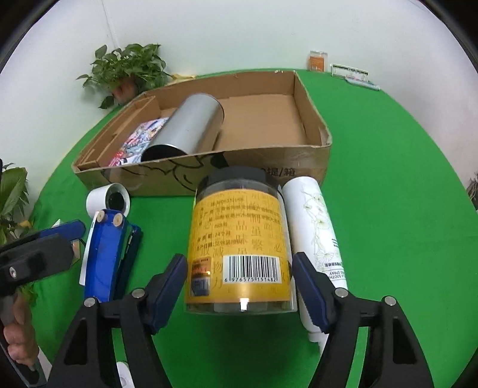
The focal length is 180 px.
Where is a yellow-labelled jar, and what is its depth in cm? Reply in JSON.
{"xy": [239, 239], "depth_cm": 11.2}
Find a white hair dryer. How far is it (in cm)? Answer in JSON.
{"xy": [110, 200], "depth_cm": 23.2}
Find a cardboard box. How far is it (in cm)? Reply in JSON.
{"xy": [303, 161], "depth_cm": 18.7}
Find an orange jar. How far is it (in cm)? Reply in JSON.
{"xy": [317, 61], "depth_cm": 55.3}
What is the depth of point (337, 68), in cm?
53.2
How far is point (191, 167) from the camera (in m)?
0.215
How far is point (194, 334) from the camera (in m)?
0.163
